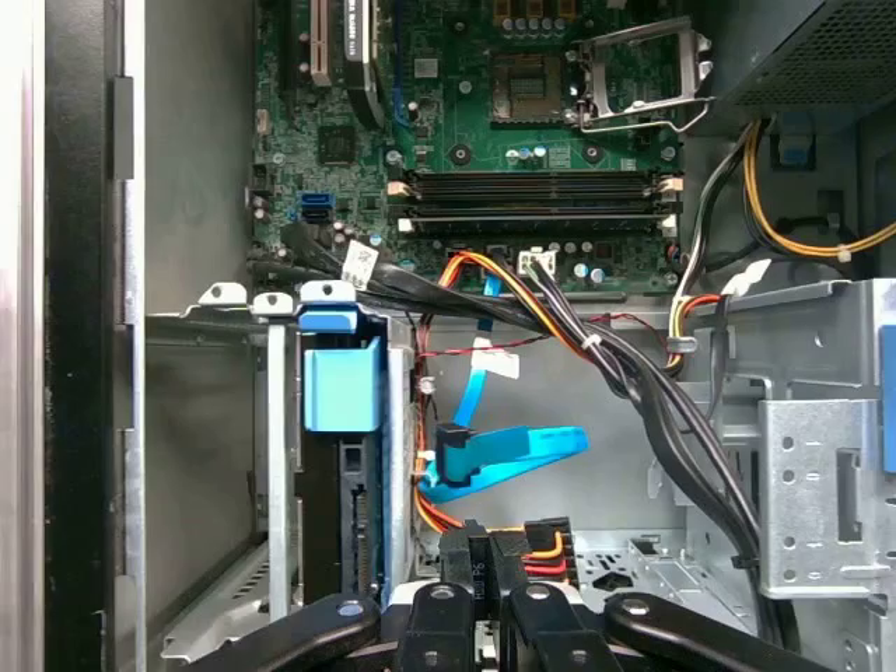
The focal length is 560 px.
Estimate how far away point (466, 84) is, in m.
0.313
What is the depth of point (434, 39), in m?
0.319
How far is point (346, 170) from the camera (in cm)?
31.8
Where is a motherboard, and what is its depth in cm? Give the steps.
Position in the image: (427, 146)
Endpoints: (255, 147), (679, 147)
Size in the image = 679 - 255 = 424 px
Real size ≈ 24.3 cm
Distance = focal length × real size / size in the image = 560 × 24.3 / 424 = 32.1 cm
